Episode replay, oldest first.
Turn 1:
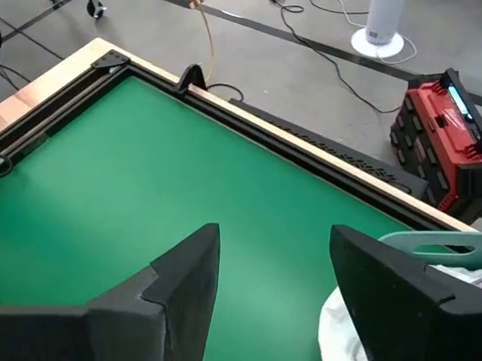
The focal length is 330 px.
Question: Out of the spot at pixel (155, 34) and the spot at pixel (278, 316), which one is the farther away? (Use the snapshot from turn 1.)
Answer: the spot at pixel (155, 34)

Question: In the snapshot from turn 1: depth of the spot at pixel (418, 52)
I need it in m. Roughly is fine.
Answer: 1.85 m

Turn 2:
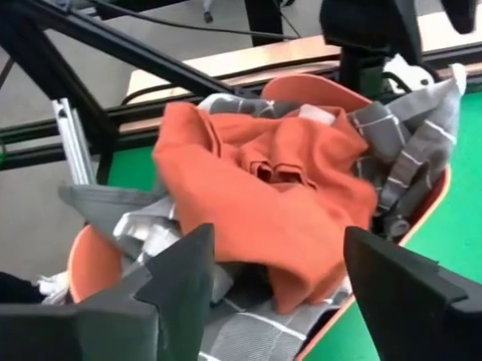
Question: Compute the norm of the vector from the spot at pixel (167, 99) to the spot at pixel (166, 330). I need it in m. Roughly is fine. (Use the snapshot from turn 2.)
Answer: 0.47 m

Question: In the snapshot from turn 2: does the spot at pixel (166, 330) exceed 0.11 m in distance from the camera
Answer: no

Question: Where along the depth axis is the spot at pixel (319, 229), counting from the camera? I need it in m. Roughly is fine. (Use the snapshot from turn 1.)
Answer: 0.44 m

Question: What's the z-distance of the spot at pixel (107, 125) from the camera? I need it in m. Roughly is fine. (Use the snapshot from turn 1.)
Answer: 0.61 m

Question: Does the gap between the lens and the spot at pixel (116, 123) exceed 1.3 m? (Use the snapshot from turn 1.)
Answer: no

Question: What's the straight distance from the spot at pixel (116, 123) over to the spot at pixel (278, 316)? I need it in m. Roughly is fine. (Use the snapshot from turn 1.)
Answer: 0.44 m

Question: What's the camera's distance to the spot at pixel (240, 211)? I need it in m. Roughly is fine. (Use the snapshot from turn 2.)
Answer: 0.19 m

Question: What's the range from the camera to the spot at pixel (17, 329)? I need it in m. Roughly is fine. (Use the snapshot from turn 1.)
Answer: 0.04 m

